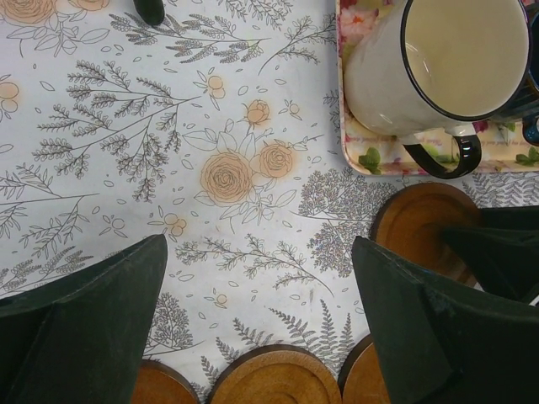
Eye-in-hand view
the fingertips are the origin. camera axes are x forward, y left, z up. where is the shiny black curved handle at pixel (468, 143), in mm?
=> [54, -129, 56]
